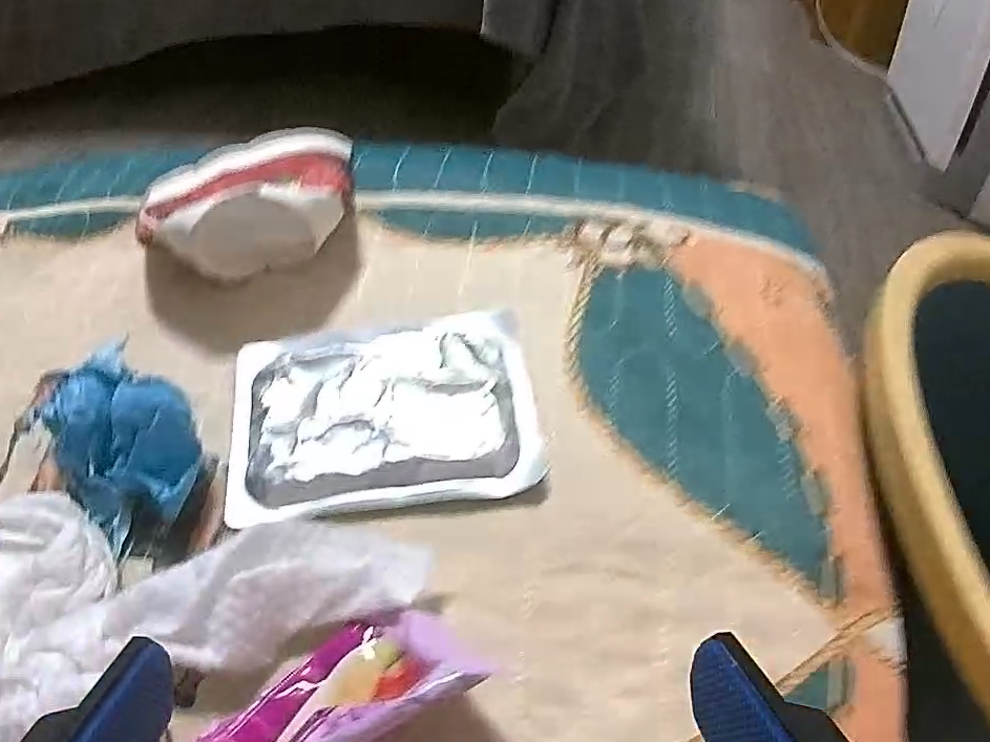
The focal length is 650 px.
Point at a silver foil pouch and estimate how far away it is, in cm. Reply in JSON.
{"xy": [383, 433], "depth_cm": 18.9}
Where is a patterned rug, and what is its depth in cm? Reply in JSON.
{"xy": [651, 570], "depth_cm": 16.7}
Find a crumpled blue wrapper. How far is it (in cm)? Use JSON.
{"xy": [131, 433], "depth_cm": 16.9}
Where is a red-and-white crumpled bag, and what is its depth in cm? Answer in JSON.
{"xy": [252, 213], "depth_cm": 20.6}
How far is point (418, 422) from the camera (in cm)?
19.0
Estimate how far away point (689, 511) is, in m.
0.174
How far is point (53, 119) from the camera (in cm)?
85.3
